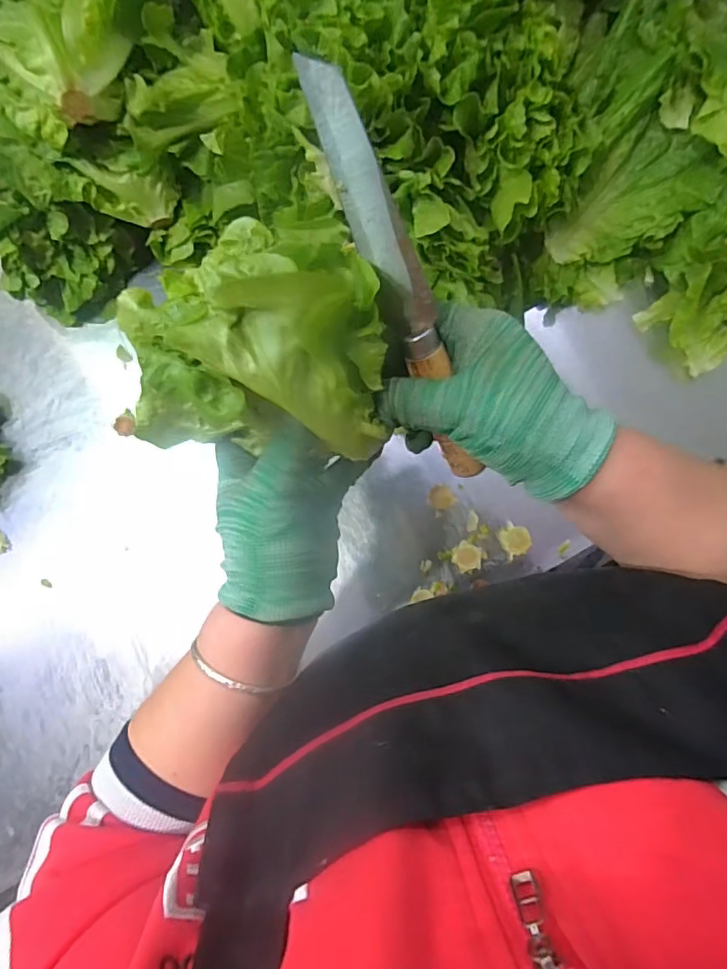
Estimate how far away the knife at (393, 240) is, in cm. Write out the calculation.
Opposite edges: (304, 55), (478, 475)
Actual size across the view ≈ 21.0 cm
Size in pixels = √((478 - 304)² + (475 - 55)²) = 455 px
Focal length ≈ 520 px
Depth = focal length · actual size / size in pixels = 520 · 21.0 / 455 = 24.0 cm
